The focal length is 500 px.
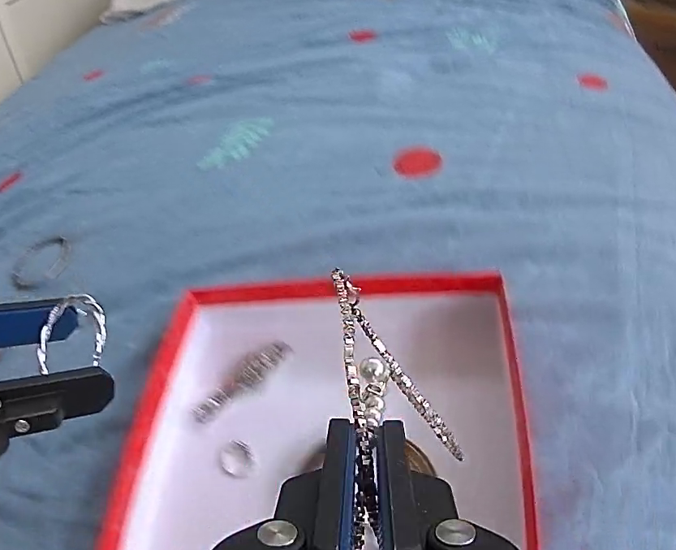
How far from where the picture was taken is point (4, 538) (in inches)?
9.51

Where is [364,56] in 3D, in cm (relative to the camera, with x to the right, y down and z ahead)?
(3.5, -30.9, 66.0)

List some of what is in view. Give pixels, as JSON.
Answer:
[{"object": "chain bracelet", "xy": [243, 373]}, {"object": "small ring", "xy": [236, 456]}]

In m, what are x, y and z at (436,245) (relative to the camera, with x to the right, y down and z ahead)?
(0.071, -0.022, 0.360)

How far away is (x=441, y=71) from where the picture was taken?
59.8 cm

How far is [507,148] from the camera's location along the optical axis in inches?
17.62

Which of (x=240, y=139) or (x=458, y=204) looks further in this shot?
(x=240, y=139)

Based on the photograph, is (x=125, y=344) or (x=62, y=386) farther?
(x=125, y=344)

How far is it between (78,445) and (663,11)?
1560mm

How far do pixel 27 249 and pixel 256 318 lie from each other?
0.30 m

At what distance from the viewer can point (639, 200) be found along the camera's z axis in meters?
0.37

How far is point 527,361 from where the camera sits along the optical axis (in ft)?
0.91

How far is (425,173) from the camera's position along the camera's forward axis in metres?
0.43

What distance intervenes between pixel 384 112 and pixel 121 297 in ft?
1.10

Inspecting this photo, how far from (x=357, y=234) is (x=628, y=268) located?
0.671 ft

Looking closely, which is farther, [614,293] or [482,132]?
[482,132]

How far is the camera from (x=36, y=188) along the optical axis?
0.54 metres

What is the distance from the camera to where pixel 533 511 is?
0.18 meters
